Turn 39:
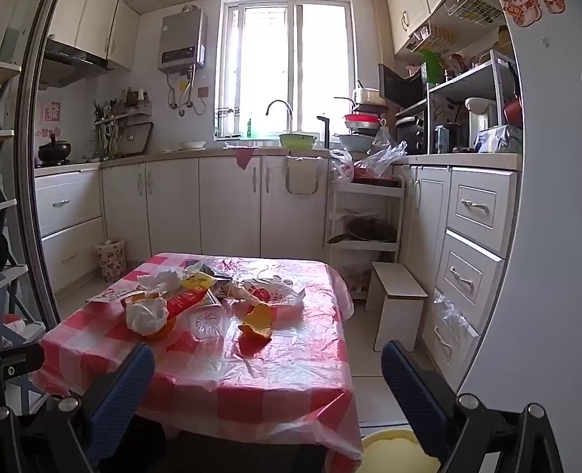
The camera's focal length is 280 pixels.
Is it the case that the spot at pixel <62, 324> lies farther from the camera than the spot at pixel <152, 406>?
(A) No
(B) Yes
(B)
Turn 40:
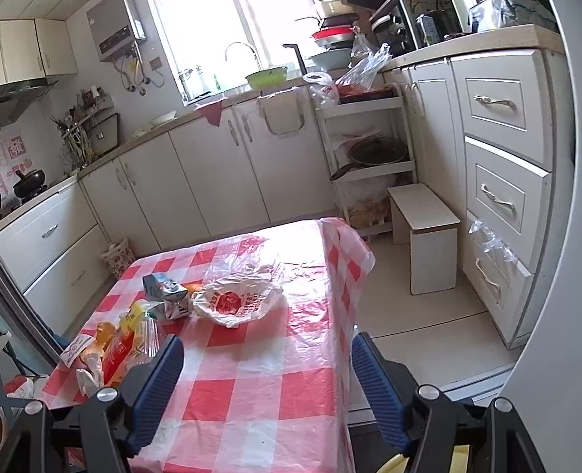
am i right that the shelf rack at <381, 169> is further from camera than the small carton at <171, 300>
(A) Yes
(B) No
(A)
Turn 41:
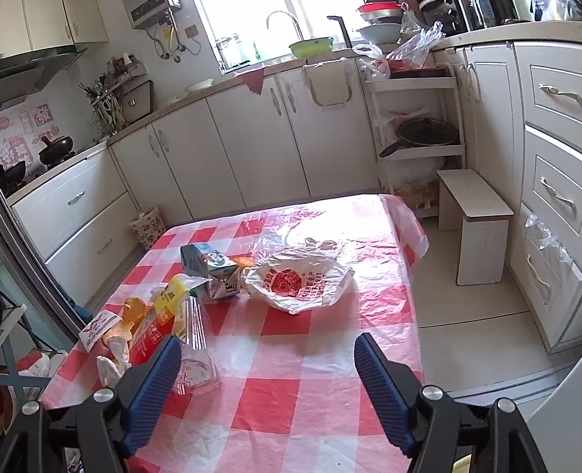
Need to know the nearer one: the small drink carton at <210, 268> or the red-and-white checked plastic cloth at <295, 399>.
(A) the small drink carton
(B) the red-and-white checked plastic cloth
(B)
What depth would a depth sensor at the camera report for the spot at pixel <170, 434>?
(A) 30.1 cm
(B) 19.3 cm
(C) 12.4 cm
(B)
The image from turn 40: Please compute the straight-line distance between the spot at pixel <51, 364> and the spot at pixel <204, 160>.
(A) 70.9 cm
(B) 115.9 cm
(B)
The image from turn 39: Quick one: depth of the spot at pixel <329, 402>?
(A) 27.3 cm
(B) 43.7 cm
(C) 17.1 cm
(A)
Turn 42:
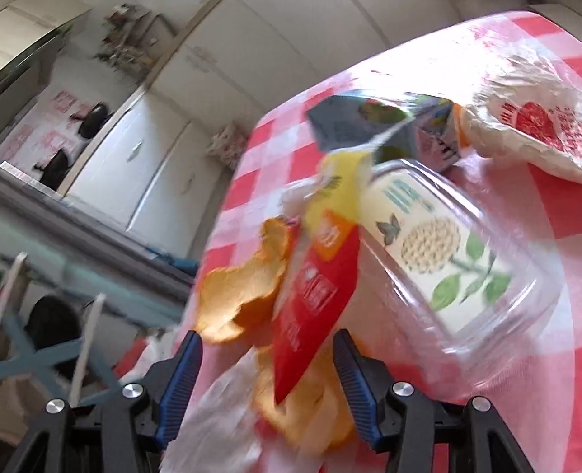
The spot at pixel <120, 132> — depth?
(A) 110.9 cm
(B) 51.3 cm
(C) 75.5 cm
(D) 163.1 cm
(A)
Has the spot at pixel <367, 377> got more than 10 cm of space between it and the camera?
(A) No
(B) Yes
(A)
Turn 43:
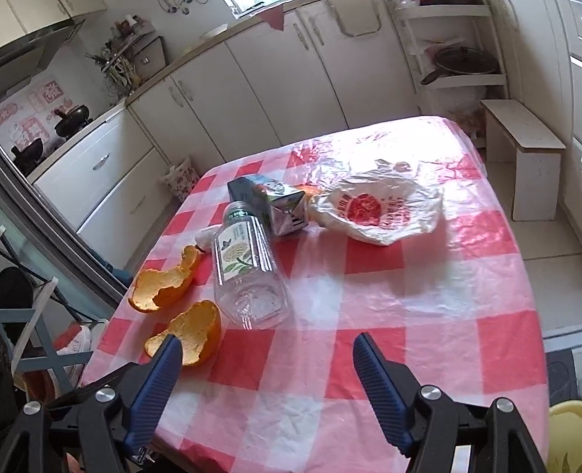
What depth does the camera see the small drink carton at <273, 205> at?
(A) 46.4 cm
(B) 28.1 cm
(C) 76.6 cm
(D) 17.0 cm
(B)
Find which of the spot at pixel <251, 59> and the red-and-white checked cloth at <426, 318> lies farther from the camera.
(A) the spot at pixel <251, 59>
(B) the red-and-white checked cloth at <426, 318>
(A)
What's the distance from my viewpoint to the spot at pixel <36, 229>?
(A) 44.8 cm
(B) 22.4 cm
(A)
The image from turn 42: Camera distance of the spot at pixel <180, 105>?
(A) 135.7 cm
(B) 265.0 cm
(A)
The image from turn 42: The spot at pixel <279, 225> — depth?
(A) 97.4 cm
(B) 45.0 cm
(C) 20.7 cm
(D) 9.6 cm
(C)
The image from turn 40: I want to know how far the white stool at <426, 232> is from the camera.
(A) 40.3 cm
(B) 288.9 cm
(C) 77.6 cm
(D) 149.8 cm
(C)
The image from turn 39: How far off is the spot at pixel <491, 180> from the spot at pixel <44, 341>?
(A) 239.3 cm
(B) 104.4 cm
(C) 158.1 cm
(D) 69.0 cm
(B)
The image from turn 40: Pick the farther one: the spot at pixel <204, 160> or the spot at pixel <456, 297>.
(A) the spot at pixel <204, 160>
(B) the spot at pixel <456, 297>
(A)
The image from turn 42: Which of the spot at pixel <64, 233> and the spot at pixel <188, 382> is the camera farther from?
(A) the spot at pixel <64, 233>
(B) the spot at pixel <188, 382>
(A)
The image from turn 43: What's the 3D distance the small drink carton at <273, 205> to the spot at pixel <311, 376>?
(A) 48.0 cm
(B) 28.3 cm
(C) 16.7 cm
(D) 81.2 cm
(C)
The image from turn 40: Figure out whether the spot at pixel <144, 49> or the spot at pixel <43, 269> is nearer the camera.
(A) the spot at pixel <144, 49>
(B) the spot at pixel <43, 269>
(B)
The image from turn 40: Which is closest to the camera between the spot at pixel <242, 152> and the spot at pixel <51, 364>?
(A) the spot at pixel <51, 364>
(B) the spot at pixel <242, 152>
(A)
